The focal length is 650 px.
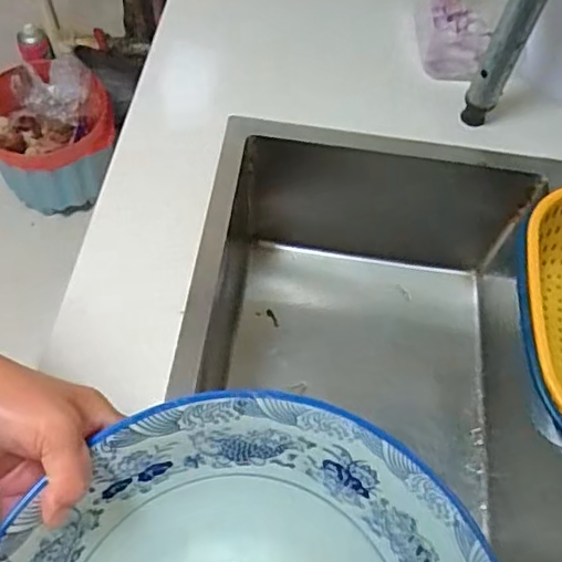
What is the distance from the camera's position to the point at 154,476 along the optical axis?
0.392 metres

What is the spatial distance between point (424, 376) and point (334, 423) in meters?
0.513

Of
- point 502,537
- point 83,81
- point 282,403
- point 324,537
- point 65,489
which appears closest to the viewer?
point 65,489

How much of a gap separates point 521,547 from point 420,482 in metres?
0.342

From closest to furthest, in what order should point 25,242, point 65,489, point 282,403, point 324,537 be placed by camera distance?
point 65,489 → point 282,403 → point 324,537 → point 25,242

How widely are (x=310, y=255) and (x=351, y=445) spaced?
1.434 ft

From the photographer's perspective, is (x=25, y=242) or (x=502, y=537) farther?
(x=25, y=242)

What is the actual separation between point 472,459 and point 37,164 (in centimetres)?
105.9

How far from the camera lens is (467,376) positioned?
2.835 feet

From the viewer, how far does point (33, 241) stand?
1556 millimetres

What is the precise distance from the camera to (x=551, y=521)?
2.161 ft

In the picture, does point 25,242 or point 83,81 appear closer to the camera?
point 83,81

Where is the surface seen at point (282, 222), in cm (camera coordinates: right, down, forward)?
(0.1, -7.6, 82.3)

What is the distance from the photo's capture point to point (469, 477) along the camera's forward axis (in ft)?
2.269

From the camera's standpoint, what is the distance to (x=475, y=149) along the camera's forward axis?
2.223 ft

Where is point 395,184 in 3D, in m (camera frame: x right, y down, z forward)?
(0.129, -0.111, 0.732)

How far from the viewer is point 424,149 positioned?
67.3cm

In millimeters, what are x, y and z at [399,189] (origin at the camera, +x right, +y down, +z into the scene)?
(136, -106, 739)

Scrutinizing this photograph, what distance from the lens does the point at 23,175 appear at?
59.81 inches

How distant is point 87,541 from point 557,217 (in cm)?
43.4

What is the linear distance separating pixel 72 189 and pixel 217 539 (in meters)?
1.249

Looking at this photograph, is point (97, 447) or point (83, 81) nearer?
point (97, 447)

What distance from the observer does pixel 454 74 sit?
72.7cm
